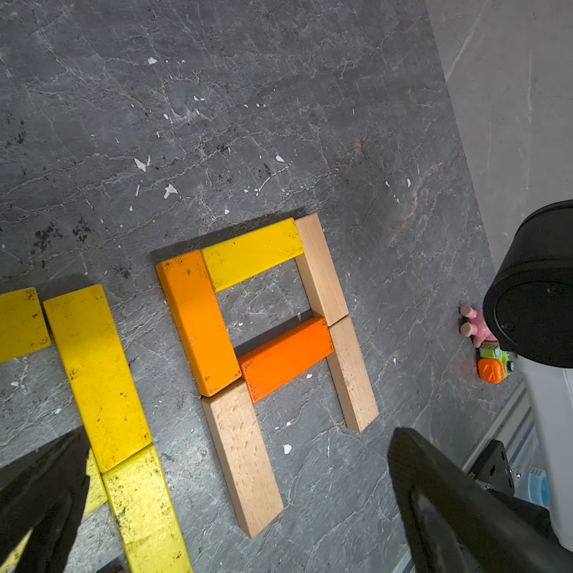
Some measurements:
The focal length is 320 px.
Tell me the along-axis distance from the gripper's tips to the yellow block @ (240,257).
About 14.9 cm.
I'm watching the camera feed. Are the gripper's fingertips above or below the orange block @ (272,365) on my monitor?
Below.
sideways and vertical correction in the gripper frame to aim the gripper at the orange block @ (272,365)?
2.3 cm to the right; 7.4 cm down.
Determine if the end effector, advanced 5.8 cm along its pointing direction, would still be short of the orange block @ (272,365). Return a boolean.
True
